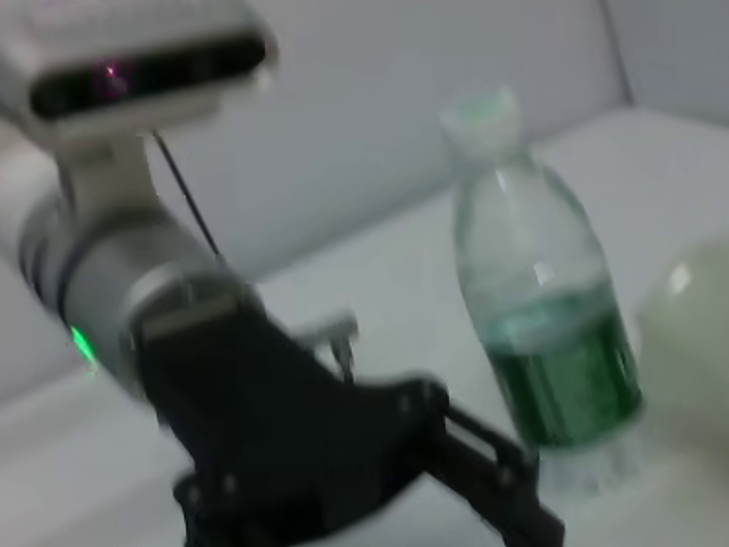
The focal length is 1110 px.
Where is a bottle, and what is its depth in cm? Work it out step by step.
Location: (534, 271)
Edges: (475, 101), (604, 489)
Span in the image = √((604 − 475)² + (489 − 101)²) = 409 px
Real span ≈ 17.2 cm
Depth = focal length × real span / span in the image = 1110 × 17.2 / 409 = 46.7 cm
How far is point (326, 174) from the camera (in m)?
0.875
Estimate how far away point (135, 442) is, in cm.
69.4
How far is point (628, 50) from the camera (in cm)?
87.7
